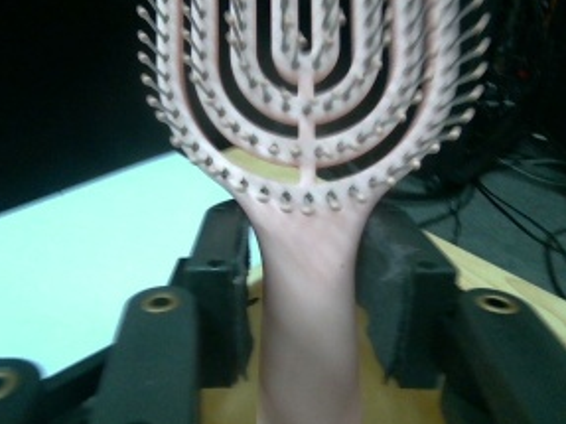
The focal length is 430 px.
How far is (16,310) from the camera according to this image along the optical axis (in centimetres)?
26.5

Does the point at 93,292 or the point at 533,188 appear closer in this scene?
the point at 93,292

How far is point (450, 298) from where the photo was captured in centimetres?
7.4

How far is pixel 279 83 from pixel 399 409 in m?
0.186

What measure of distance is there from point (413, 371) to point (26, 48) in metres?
0.645

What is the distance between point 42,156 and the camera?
2.023 feet

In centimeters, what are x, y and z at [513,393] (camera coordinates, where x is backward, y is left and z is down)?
(-5.4, -2.8, 2.2)

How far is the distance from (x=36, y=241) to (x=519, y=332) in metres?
0.347

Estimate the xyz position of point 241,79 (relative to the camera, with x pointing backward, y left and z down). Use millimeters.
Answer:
(-84, 8, -26)

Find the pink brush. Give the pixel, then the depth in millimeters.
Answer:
[306,154], 84 millimeters

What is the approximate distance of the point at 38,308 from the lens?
0.266 meters

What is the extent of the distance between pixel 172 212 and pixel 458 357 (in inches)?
12.40

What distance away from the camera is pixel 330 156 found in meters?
0.084

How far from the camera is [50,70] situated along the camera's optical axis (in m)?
0.580

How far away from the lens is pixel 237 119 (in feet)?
0.276

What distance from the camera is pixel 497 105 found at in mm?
1534

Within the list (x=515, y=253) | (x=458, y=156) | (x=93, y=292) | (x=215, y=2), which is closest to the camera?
(x=215, y=2)

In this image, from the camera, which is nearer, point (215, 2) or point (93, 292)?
point (215, 2)
